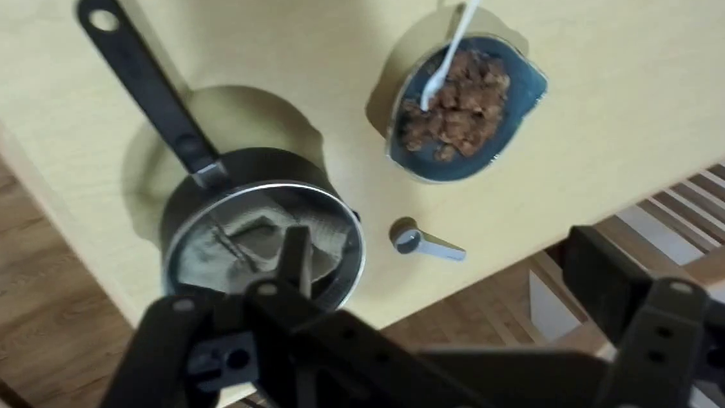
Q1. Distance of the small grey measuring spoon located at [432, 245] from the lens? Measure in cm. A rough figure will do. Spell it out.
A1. Sixty-seven centimetres

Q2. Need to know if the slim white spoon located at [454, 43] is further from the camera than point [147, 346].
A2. Yes

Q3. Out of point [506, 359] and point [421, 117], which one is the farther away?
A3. Point [421, 117]

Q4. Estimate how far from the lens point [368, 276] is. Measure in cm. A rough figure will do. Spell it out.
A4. Sixty-seven centimetres

